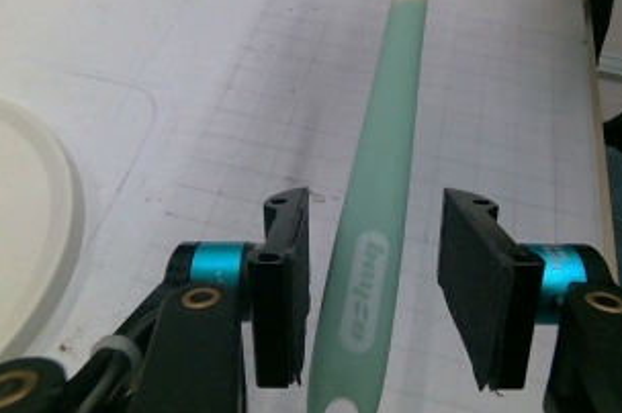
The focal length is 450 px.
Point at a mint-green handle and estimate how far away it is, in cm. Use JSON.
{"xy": [357, 317], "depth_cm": 9.6}
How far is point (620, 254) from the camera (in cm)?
34.0
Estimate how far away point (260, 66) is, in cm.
30.4
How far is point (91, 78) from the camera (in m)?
0.291
